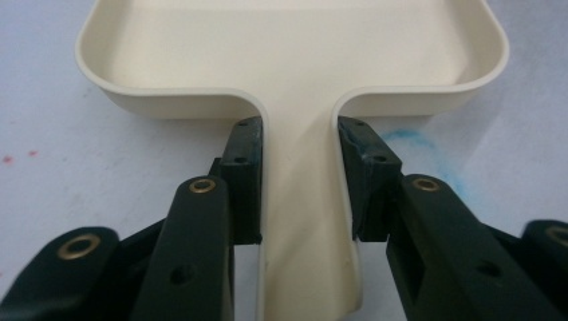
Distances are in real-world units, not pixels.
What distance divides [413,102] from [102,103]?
0.482ft

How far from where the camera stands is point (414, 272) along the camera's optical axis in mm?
65

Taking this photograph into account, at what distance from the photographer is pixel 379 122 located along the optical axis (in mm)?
139

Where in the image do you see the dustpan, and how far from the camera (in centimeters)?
(295,80), 12.2 centimeters

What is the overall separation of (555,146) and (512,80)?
37 millimetres

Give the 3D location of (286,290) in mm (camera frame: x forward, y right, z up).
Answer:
(89, 1, -40)

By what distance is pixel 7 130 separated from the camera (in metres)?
0.15

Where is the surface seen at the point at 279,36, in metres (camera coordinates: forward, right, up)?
(0.133, -0.002, 0.057)

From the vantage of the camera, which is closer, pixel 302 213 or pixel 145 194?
pixel 302 213

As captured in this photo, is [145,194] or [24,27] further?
[24,27]

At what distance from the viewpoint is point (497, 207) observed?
0.13 meters

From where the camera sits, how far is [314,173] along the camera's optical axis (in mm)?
105

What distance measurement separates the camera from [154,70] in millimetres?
124

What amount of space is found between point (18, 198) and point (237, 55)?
0.12 m

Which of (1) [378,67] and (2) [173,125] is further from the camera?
(2) [173,125]

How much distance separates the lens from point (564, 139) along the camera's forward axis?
13.5cm

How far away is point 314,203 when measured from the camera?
0.10 m

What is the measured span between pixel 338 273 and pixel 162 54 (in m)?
0.12
